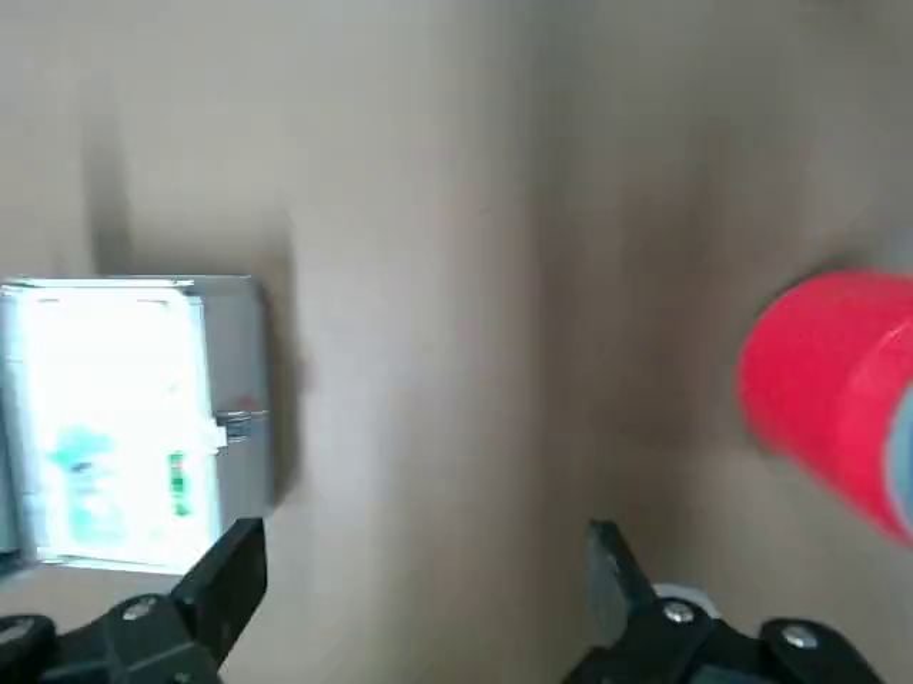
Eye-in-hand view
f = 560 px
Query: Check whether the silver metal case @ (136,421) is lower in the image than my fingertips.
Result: No.
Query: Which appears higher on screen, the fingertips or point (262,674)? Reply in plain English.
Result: In the 2D image, the fingertips appear higher than point (262,674).
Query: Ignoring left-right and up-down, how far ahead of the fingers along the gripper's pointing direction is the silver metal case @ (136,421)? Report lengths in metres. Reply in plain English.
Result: Measured along the approach axis, the fingertips are short of the silver metal case @ (136,421) by 0.315 metres.
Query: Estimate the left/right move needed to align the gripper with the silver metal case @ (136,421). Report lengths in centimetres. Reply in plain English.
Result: To line the gripper up with the silver metal case @ (136,421), it needs to move 27.9 centimetres to the left.
